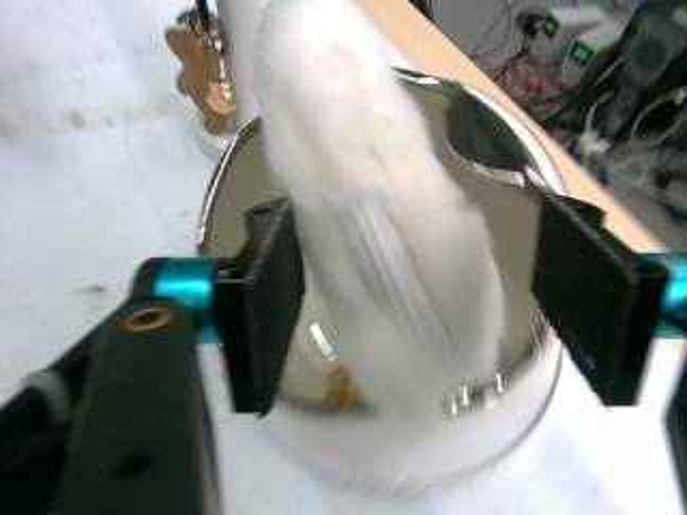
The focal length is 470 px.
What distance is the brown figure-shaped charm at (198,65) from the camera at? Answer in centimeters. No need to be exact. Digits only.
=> 24
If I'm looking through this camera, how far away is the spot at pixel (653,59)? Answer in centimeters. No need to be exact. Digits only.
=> 114
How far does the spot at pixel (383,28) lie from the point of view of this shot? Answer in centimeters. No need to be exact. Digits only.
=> 38
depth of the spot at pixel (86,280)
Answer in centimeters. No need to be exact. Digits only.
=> 23
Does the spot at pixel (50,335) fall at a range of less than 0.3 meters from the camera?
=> Yes.
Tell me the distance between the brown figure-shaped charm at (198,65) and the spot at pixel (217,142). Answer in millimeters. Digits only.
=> 45
